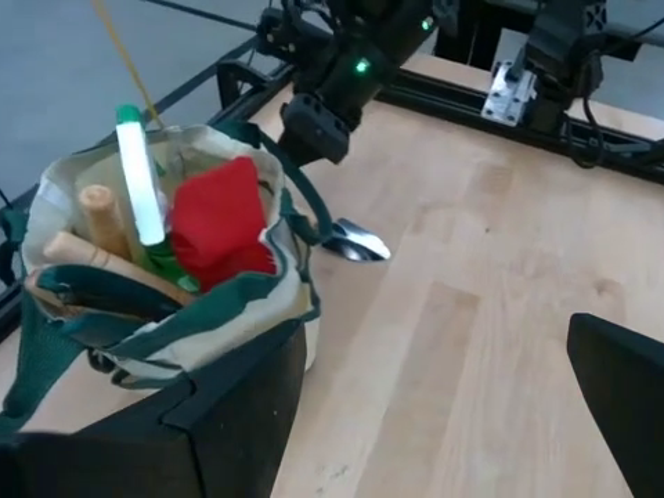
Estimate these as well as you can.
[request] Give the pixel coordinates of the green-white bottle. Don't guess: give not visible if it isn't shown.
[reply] x=133, y=165
